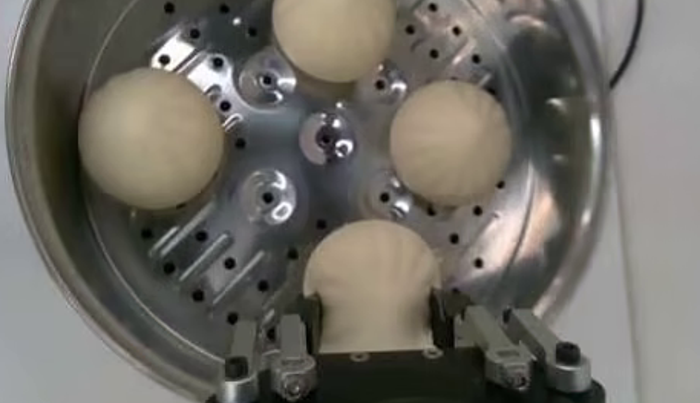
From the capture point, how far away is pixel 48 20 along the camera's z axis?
0.23 metres

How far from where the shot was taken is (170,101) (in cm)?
25.7

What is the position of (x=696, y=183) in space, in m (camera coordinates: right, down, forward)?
(0.378, -0.020, 0.544)

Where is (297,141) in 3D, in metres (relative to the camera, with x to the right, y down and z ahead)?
(-0.032, -0.037, 0.312)

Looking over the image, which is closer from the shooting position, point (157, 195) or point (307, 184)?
point (157, 195)

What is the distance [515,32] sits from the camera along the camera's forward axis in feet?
1.03

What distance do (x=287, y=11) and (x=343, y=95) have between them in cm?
6.2

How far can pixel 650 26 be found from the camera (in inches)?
21.82

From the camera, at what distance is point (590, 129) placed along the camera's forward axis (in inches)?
10.84

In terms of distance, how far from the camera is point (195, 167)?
0.881 ft

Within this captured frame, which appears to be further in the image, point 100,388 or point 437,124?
point 100,388

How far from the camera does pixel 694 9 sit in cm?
57.1

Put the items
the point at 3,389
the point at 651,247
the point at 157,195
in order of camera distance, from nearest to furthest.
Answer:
the point at 157,195, the point at 3,389, the point at 651,247

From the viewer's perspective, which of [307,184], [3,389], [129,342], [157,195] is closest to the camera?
[129,342]

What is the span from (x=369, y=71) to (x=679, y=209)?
41.0 cm

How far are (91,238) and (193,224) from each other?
54 millimetres

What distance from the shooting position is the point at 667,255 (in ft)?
1.73

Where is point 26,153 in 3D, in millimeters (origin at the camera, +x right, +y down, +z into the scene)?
(-142, -21, 219)

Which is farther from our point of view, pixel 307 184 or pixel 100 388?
pixel 100 388

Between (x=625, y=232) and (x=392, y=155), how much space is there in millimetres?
345

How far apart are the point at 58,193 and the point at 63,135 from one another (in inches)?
1.49

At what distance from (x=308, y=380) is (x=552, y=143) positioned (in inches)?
8.79

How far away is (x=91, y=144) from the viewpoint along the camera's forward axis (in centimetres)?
25.6
